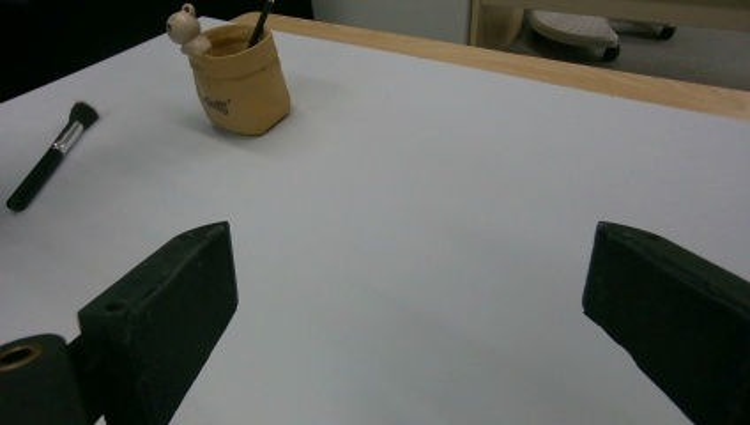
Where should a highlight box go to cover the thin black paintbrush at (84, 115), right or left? left
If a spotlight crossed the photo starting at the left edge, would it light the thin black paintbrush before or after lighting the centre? before
